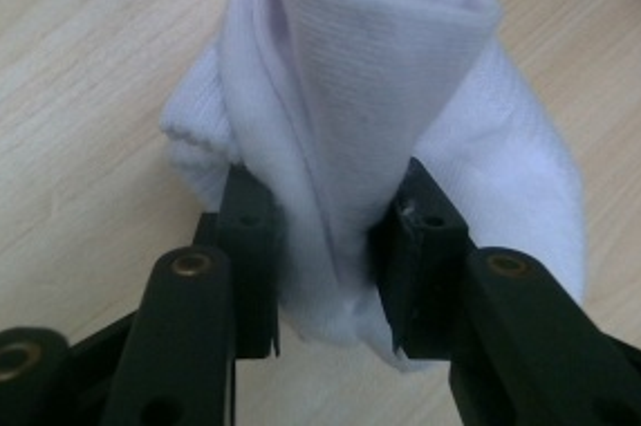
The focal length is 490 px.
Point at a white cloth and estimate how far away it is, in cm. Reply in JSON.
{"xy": [352, 75], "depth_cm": 7.7}
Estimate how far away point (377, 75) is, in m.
0.077
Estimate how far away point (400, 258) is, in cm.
8.1
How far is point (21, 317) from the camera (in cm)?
11.1
